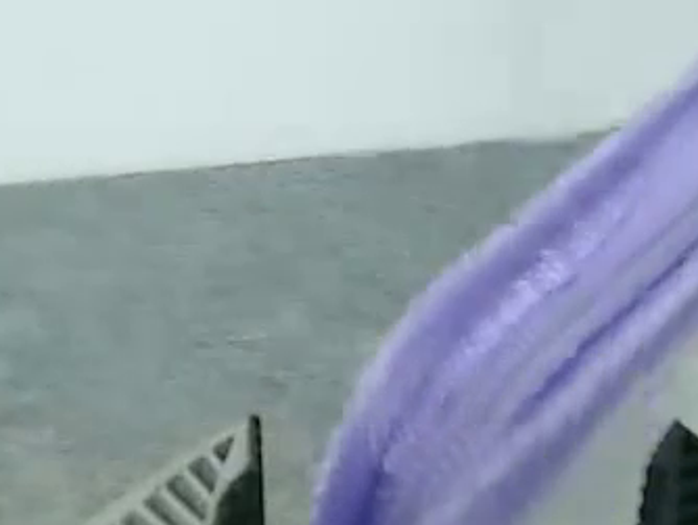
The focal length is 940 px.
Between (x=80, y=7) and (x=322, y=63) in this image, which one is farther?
(x=322, y=63)

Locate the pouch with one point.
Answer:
[552, 333]

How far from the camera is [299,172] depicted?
1.723 feet

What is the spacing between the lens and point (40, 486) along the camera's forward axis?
339 mm

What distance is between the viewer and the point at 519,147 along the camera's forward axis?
559mm

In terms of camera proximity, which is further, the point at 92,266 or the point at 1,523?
the point at 92,266

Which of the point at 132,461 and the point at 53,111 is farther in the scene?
the point at 53,111

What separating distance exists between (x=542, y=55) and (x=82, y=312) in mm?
295

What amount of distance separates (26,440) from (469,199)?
0.861 feet

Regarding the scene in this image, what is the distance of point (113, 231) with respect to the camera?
470 millimetres

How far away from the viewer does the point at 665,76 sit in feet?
1.88

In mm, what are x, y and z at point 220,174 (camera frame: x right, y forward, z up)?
(-71, 519, 48)

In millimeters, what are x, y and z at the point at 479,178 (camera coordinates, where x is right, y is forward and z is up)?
(73, 528, 47)

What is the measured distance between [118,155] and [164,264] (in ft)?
0.30

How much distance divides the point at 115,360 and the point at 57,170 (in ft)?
0.51

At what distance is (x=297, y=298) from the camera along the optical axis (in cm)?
43.4

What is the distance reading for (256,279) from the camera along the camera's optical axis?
0.45 meters

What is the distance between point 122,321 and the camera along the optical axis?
0.41m
